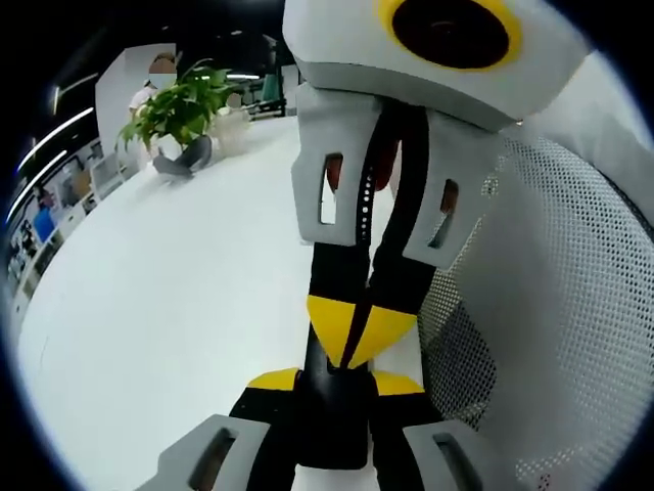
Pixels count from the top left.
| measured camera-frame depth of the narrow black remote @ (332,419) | 9.3 cm. |
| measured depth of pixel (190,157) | 42.0 cm. |
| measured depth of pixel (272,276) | 19.2 cm. |
